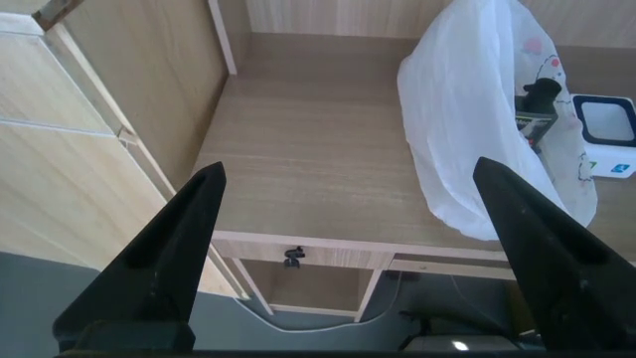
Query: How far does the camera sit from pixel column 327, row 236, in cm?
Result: 44 cm
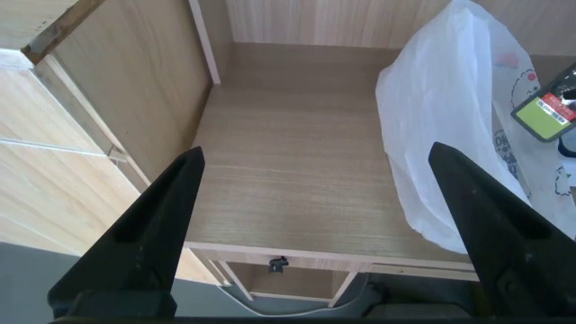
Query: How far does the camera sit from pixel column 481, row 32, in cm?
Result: 34 cm
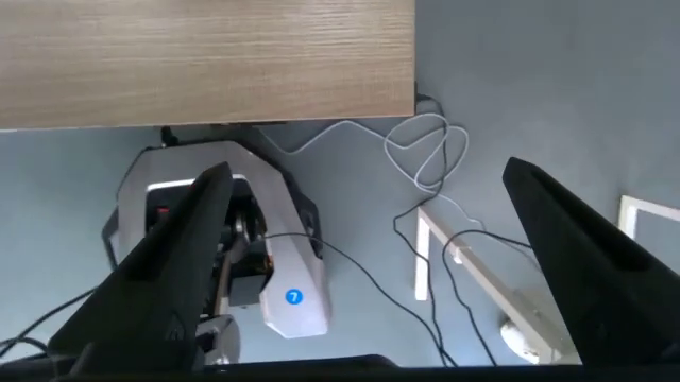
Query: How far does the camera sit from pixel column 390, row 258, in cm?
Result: 119 cm
